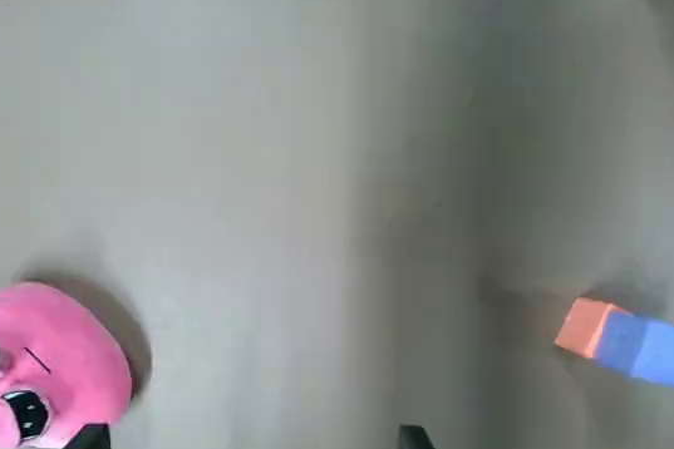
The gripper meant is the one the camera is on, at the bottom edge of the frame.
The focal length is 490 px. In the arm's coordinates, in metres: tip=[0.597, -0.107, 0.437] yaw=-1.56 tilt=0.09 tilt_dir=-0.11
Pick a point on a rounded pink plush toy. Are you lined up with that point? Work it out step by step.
Rounded pink plush toy: at (35, 380)
Where the gripper would land: (278, 301)
Gap right in the image ≈ -0.229 m
Gap up in the image ≈ -0.063 m
Image right, in the arm's axes = (cos(yaw), sin(yaw)) = (cos(-1.56), sin(-1.56)) = (0.011, -1.000)
Image up, in the arm's axes = (-sin(yaw), cos(yaw)) = (1.000, 0.011)
Move = gap right × image right + gap up × image up = -0.229 × (0.011, -1.000) + (-0.063) × (1.000, 0.011) = (-0.066, 0.228) m
New position = tip + move = (0.597, -0.107) + (-0.066, 0.228) = (0.531, 0.121) m
Distance to move = √((-0.066)² + 0.228²) = 0.237 m
Lined up (within 0.02 m)? 0.237 ≥ 0.02, so no
